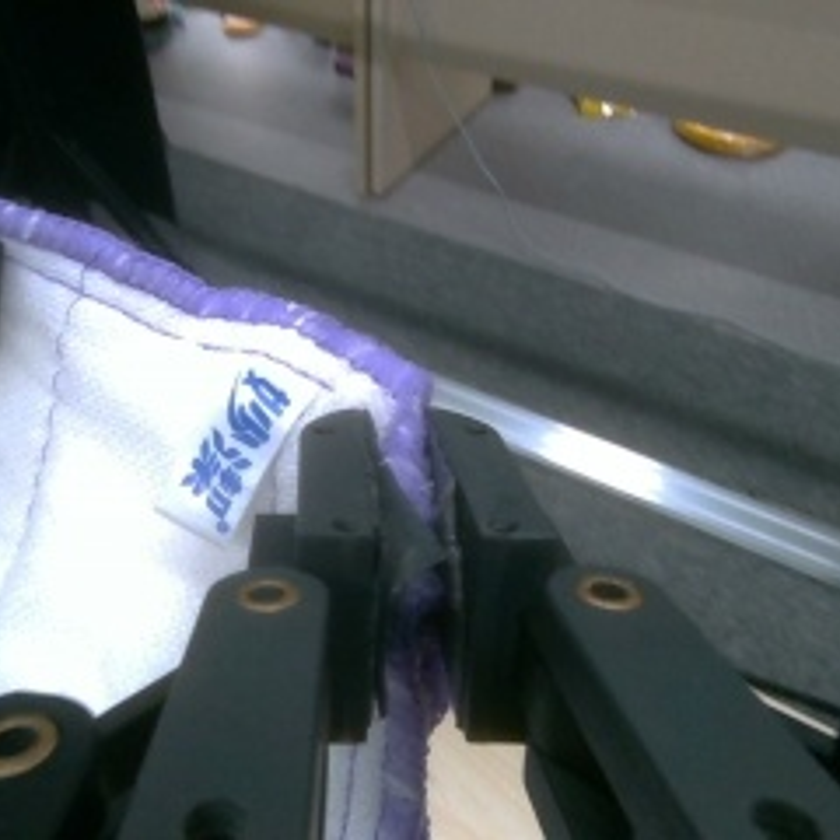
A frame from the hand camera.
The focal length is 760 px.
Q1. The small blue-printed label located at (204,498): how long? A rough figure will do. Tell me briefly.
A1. 3 cm end to end.

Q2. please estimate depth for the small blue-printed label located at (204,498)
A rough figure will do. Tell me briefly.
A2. The small blue-printed label located at (204,498) sits about 11 cm away.

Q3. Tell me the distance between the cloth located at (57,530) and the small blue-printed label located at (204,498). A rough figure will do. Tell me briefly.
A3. Just about 3 cm.

